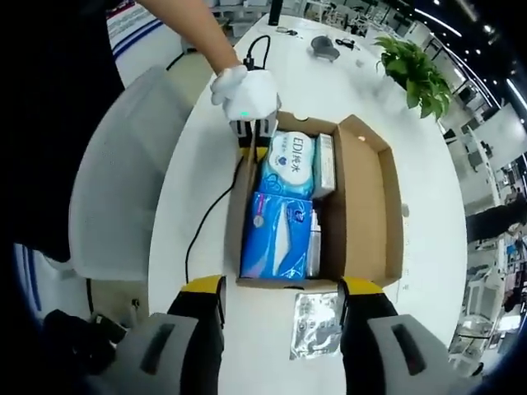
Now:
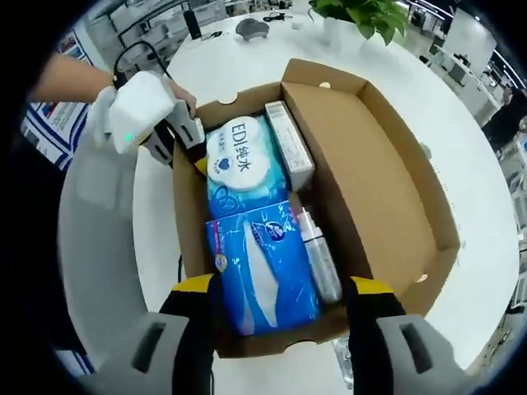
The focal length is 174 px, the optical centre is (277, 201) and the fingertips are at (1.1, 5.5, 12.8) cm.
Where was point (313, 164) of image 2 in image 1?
[334, 188]
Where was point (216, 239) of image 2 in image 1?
[259, 205]
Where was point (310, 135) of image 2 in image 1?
[341, 170]
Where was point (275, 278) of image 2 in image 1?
[288, 246]
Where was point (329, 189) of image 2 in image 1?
[337, 206]
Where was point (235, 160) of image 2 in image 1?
[290, 161]
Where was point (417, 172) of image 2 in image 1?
[390, 220]
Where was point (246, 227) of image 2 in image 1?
[283, 206]
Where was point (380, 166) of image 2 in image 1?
[369, 205]
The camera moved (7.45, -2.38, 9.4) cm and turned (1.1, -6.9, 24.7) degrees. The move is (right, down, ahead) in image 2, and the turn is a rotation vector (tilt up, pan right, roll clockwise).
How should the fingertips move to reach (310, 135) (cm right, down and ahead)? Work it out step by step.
In image 1: (341, 170)
Lens distortion: too large to triangulate
Depth ≈ 16.7 cm
Right of the camera ≈ 3.4 cm
Down from the camera ≈ -6.8 cm
From the fingertips = (right, down, depth) − fingertips = (3.4, -6.8, 16.7) − (1.1, 5.5, 12.8) = (2.3, -12.3, 3.9) cm
Between the fingers? no
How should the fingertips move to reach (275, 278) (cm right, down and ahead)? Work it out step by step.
In image 1: (288, 246)
Lens distortion: small
With the camera's turn undone = (288, 246) rotated by (-1.1, 6.9, -24.7) degrees = (328, 237)
Disparity in x = 328 − 275 = 53 px
Pixels from centre = 328 − 277 = 51 px
Depth = (focal length × move right − pixels from centre × move ahead) ÷ disparity = (174 × 7.45 − 51 × 9.4) ÷ 53 = (1296.3 − 479.4) ÷ 53 = 816.9 ÷ 53 = 15.4 cm
Right of the camera ≈ -0.2 cm
Down from the camera ≈ 7.4 cm
From the fingertips = (right, down, depth) − fingertips = (-0.2, 7.4, 15.4) − (1.1, 5.5, 12.8) = (-1.3, 1.9, 2.6) cm
Between the fingers? no
